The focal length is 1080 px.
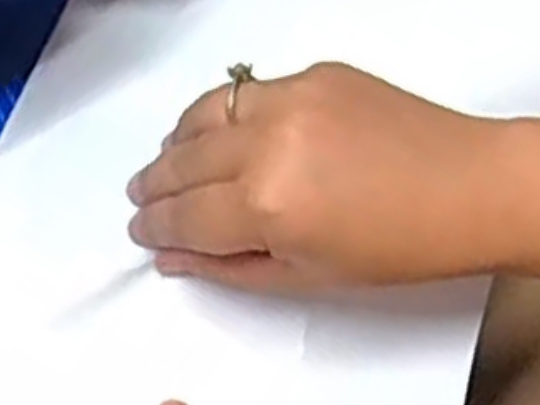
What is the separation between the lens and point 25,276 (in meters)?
0.409

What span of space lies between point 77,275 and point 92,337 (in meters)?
0.023

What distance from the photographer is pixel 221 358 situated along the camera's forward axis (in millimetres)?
413

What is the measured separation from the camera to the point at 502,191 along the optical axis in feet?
1.161

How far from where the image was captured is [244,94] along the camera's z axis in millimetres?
368

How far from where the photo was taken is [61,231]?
0.415 meters

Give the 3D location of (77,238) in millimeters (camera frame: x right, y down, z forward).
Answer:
(-70, 13, 414)

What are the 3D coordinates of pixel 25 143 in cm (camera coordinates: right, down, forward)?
(-9.2, -2.3, 43.0)

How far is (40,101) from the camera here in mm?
437

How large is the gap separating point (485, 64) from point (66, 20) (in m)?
0.174

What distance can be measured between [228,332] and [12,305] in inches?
3.05

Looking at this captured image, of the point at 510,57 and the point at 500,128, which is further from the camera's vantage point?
the point at 510,57

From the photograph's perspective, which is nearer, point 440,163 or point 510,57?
point 440,163

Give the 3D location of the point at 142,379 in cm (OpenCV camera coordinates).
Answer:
(-4.5, 6.4, 40.7)

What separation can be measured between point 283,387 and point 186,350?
39 millimetres

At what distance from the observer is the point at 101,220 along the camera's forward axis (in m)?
0.417

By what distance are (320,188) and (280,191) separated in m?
0.012

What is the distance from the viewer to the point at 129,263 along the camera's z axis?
0.412 m

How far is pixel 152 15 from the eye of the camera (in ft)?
1.474

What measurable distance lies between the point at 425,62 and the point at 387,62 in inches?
0.66
